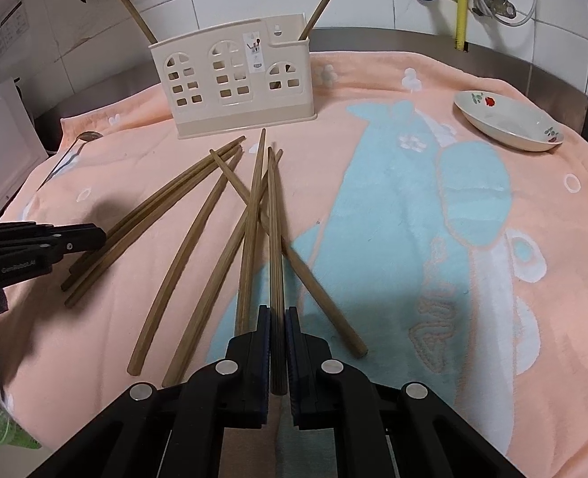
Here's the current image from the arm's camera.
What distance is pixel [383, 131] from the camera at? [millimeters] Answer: About 298 mm
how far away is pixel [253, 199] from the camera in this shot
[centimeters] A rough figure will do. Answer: About 21 cm
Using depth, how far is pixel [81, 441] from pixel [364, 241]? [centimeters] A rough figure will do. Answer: About 18 cm
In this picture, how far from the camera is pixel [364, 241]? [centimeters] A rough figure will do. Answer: About 18 cm
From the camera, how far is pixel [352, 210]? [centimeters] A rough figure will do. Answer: About 20 cm
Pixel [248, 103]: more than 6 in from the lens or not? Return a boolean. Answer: True
